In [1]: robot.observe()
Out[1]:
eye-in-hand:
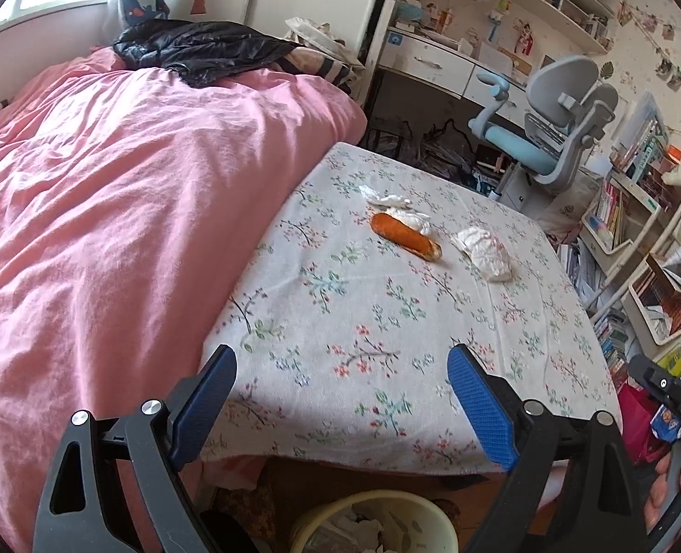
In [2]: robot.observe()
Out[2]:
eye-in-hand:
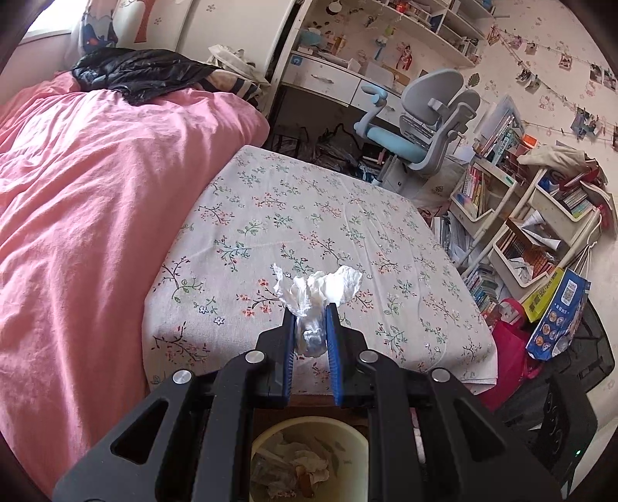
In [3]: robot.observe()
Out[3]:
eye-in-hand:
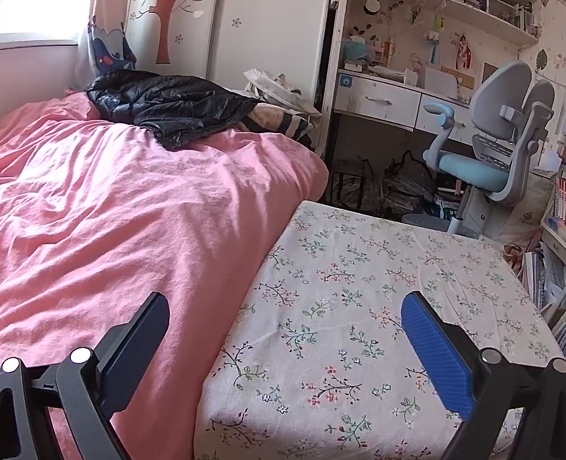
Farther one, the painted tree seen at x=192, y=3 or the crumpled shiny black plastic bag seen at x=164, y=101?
the painted tree

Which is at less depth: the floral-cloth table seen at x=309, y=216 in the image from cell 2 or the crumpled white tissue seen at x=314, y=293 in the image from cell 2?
the crumpled white tissue

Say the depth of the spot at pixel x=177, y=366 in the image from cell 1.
approx. 6.6 inches

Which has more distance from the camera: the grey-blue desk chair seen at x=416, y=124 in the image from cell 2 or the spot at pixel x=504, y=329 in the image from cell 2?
the grey-blue desk chair seen at x=416, y=124 in the image from cell 2

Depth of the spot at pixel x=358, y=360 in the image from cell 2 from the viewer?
approx. 3.0 inches

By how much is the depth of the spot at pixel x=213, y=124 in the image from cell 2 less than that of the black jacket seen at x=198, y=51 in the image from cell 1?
3.7 inches

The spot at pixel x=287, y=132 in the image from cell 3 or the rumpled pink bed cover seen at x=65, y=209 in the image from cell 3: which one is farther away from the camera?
the spot at pixel x=287, y=132 in the image from cell 3

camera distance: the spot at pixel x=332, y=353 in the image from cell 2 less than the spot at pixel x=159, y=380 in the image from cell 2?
yes

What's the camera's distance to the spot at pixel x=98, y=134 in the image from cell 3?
approx. 26.7 inches

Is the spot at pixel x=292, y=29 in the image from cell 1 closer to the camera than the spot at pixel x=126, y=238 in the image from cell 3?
no

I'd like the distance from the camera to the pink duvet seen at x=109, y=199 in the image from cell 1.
approx. 7.3 inches

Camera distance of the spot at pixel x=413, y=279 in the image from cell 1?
approx. 11.8 inches

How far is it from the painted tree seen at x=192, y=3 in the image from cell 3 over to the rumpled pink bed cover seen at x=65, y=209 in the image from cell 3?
approx. 53.6 inches

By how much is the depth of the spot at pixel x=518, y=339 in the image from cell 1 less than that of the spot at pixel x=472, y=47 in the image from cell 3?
41.0 inches

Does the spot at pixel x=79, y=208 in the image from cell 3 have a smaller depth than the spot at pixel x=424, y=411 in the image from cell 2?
no

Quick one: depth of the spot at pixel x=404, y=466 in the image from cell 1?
approx. 8.0 inches

